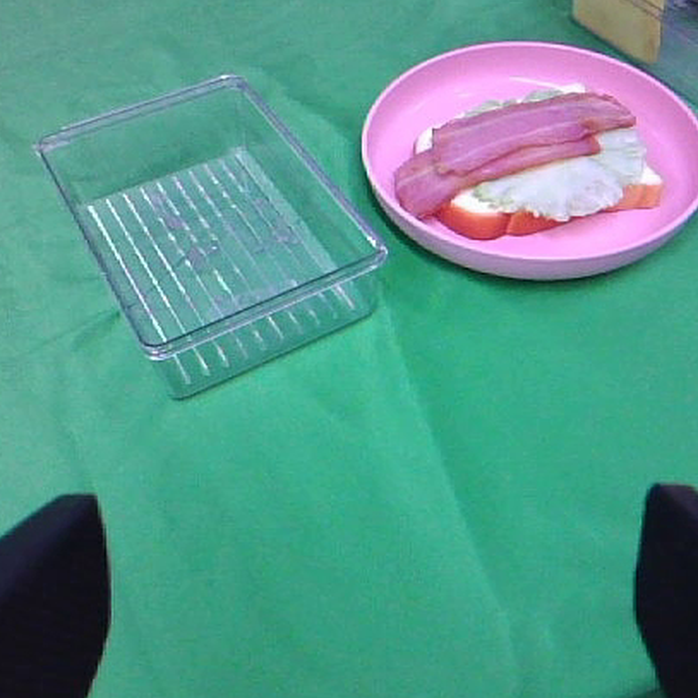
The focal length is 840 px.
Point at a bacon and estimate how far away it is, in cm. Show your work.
Pixel: (469, 141)
Opposite edges: (433, 154), (616, 101)
Size in the image = sqrt((616 - 433)^2 + (154 - 101)^2) = 191 px
Physical size: about 12.4 cm
Depth = focal length * physical size / size in the image = 840 * 12.4 / 191 = 54.5 cm
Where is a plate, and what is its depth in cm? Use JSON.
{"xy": [443, 88], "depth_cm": 58.0}
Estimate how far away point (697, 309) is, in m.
0.472
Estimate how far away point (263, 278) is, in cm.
49.0
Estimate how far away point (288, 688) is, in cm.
34.4
